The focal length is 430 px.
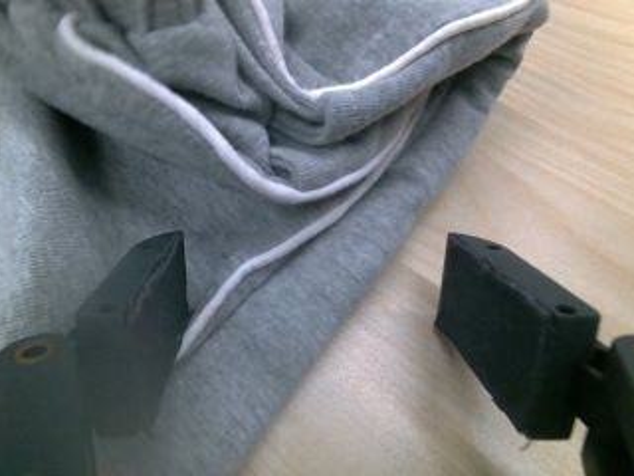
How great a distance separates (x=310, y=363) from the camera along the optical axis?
0.09 metres

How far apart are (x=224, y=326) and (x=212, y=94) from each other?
4.6cm

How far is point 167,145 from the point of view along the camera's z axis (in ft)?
0.27

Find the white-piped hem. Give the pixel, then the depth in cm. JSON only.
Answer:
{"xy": [284, 187], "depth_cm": 8.9}

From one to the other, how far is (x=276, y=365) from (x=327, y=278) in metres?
0.02

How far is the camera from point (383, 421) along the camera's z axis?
97 mm

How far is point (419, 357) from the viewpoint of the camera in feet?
0.34

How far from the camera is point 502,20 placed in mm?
96

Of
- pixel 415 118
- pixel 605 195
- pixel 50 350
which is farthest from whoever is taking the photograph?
pixel 605 195

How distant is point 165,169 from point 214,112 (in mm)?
25

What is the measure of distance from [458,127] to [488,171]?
24mm

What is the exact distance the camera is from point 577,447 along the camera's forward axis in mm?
96

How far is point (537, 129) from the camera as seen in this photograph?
146 millimetres

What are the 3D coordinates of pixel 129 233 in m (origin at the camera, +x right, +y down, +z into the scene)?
(-0.043, -0.001, 0.096)

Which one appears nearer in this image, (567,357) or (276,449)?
(567,357)

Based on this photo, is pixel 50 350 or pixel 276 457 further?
pixel 276 457

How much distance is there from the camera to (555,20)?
0.581 feet

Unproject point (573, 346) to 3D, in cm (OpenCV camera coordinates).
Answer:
(3.7, 1.6, 6.7)
